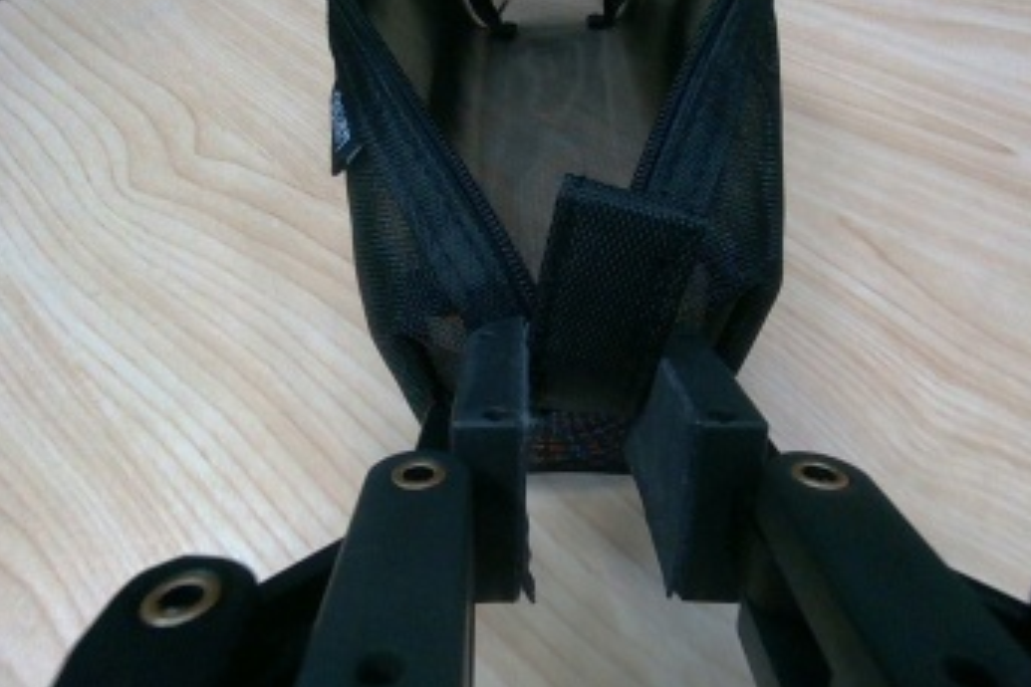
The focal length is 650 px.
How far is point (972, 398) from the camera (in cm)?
15.2
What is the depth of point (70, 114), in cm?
25.9
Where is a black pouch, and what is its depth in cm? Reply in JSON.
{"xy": [557, 144], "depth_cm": 21.8}
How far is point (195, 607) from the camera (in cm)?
5.8
